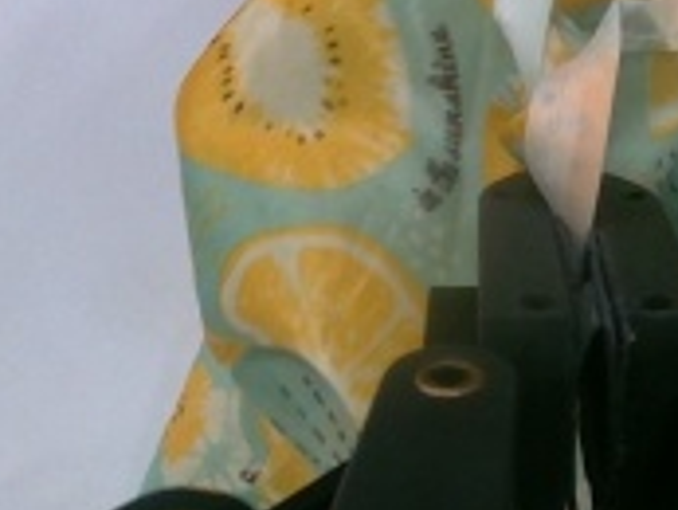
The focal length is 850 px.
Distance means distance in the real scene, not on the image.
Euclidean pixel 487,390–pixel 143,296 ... 25.1 centimetres
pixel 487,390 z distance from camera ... 7.0 centimetres
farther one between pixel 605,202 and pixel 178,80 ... pixel 178,80
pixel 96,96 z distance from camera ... 33.3 centimetres
